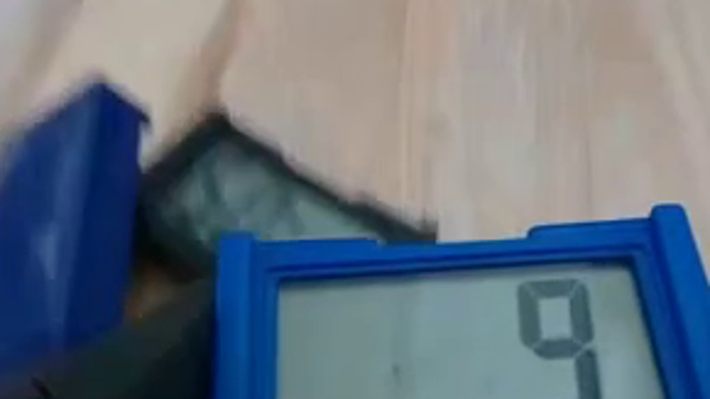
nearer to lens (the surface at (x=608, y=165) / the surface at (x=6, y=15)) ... the surface at (x=608, y=165)
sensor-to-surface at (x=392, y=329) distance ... 98mm
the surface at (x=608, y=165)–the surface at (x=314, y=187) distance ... 71mm
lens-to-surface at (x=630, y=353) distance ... 94mm
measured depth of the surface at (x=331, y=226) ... 168mm
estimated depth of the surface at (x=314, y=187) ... 174mm
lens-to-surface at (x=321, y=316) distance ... 99mm
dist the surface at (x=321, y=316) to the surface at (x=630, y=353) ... 37mm
